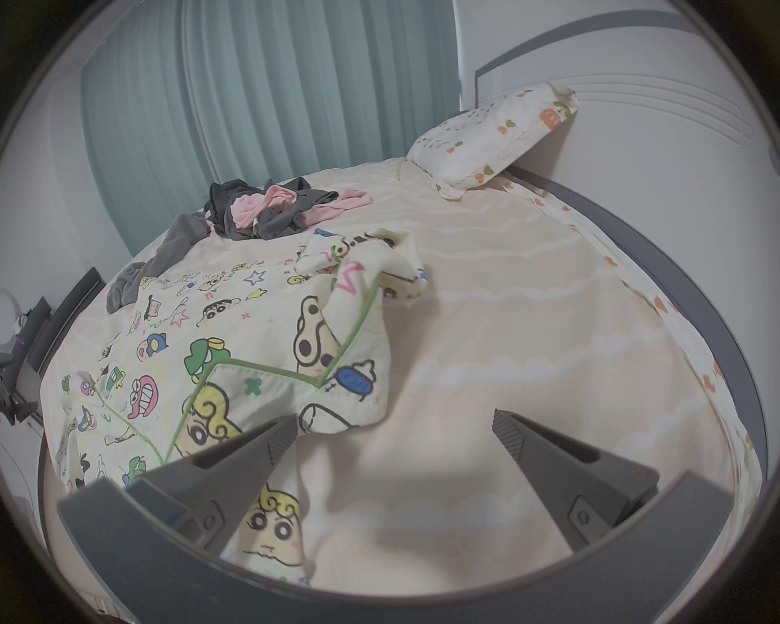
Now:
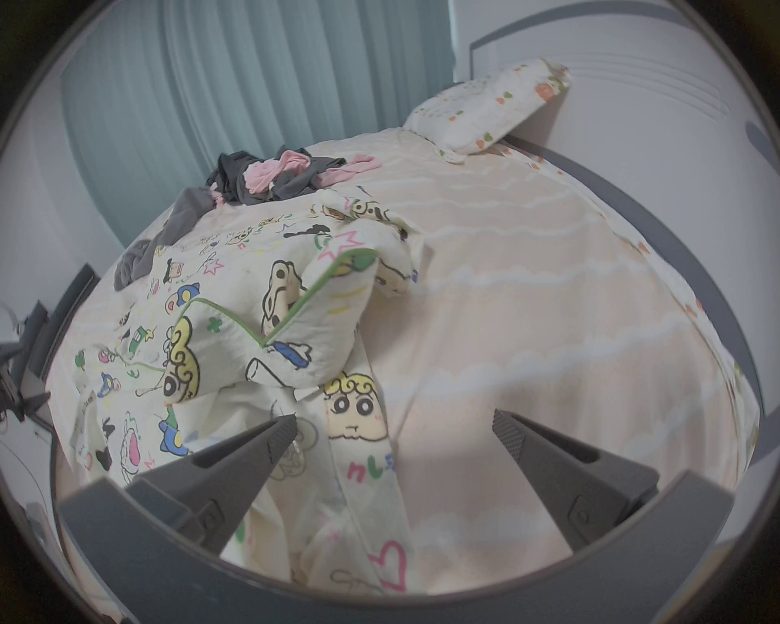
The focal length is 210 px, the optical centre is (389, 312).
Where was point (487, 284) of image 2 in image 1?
[456, 385]
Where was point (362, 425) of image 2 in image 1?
[277, 550]
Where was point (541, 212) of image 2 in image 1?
[543, 265]
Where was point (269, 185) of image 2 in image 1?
[253, 222]
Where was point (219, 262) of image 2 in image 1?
[185, 313]
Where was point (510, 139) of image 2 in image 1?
[513, 170]
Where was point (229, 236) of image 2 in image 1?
[204, 278]
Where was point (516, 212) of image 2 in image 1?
[513, 266]
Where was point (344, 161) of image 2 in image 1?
[336, 195]
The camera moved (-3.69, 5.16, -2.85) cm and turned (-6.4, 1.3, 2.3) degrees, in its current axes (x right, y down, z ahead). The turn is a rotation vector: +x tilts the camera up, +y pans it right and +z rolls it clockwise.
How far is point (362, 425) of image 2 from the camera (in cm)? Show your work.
Same point in image 1: (277, 550)
Lens distortion: too large to triangulate
Estimated depth: about 9.6 cm
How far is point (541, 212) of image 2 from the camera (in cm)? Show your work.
Same point in image 1: (543, 265)
Lens distortion: too large to triangulate
Estimated depth: about 22.7 cm
